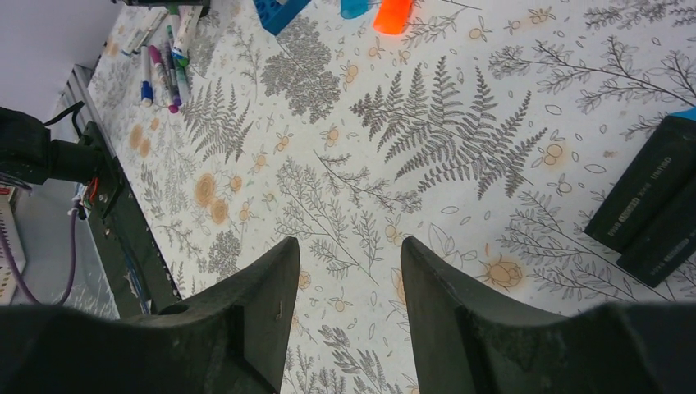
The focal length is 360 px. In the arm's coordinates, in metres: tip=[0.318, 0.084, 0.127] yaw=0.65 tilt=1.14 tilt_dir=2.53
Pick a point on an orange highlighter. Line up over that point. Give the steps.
Orange highlighter: pixel (385, 28)
Going straight down, the gripper lands at: (447, 252)
Gap right in the image: about -0.041 m
Gap up in the image: about 0.188 m
Image right, in the arm's axes = (cos(yaw), sin(yaw)) = (cos(0.65), sin(0.65)) = (0.796, 0.605)
Image up, in the arm's axes = (-sin(yaw), cos(yaw)) = (-0.605, 0.796)
Move = gap right * image right + gap up * image up = -0.041 * (0.796, 0.605) + 0.188 * (-0.605, 0.796) = (-0.146, 0.125) m
New position = tip + move = (0.318, 0.084) + (-0.146, 0.125) = (0.172, 0.209) m
Length of the move = sqrt((-0.146)^2 + 0.125^2) = 0.192 m
Lined up before moving (within 0.02 m)? 0.192 >= 0.02, so no
